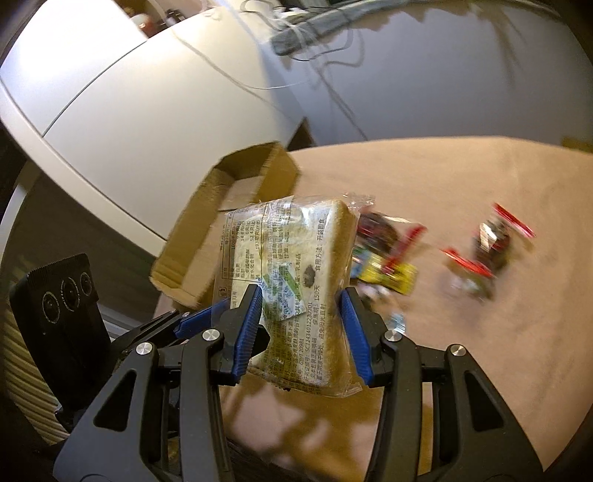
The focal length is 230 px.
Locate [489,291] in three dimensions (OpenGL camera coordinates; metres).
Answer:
(0.163, -0.049, -0.140)

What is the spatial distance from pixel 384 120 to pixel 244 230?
68.4 cm

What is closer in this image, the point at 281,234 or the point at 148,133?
the point at 281,234

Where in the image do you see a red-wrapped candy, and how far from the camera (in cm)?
(484, 248), 13.8 cm

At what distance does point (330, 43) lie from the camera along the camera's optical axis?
467 mm

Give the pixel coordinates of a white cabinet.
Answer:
[111,111]

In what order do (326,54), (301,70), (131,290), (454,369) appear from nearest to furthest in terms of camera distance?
1. (454,369)
2. (131,290)
3. (326,54)
4. (301,70)

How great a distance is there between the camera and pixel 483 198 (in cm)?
17.9

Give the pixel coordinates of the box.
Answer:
(229, 208)

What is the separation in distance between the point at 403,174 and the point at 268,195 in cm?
17.1

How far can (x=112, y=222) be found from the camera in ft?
1.013

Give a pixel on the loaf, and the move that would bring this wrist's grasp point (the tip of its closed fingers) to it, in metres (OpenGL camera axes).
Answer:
[296,236], offset (-0.002, 0.036, 0.001)

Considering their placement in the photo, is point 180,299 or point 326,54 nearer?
point 180,299

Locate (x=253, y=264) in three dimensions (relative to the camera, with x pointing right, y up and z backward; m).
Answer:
(-0.028, -0.018, -0.139)

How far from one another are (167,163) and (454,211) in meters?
0.485

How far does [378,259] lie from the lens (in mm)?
205

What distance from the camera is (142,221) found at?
1.188 ft

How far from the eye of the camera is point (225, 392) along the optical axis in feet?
0.680

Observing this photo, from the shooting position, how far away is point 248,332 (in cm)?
8.7

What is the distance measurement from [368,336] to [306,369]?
4.6cm

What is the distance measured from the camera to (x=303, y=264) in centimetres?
12.2

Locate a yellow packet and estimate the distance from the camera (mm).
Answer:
(391,278), 190 mm
